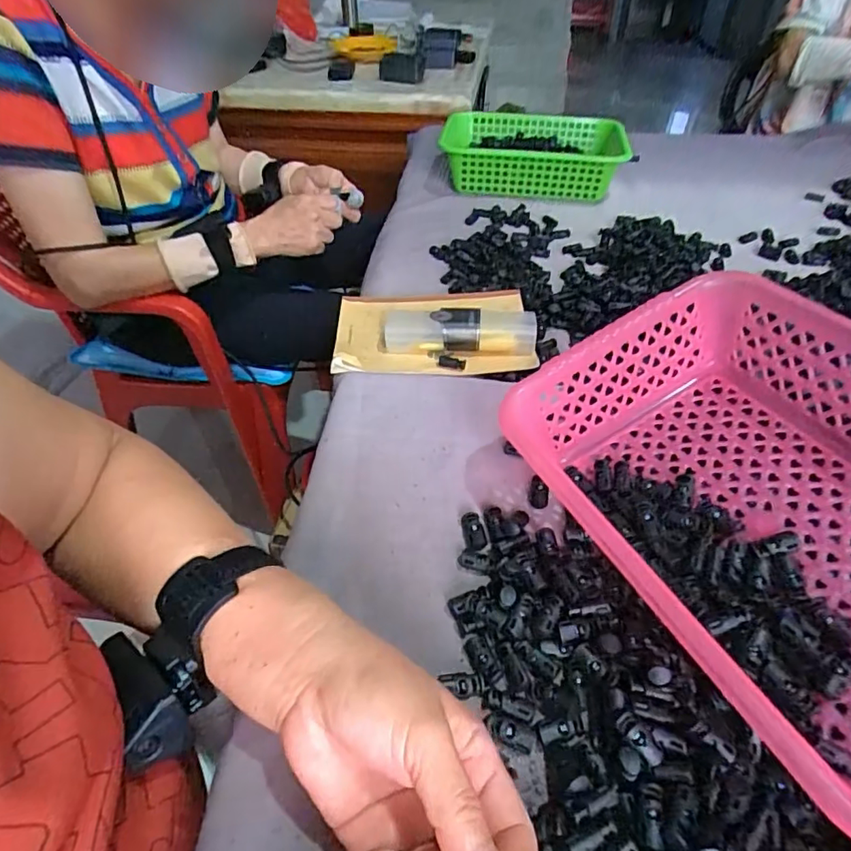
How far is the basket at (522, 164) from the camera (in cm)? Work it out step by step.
Edge pixels: (438, 146), (632, 155)
True size ≈ 33.5 cm
Size in pixels = √((632 - 438)² + (155 - 146)²) = 194 px
Focal length ≈ 540 px
Depth = focal length × true size / size in pixels = 540 × 33.5 / 194 = 93.2 cm
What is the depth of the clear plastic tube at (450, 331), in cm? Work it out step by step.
Edge pixels: (381, 330), (537, 332)
True size ≈ 16.4 cm
Size in pixels = √((537 - 381)² + (332 - 330)²) = 156 px
Depth = focal length × true size / size in pixels = 540 × 16.4 / 156 = 56.8 cm
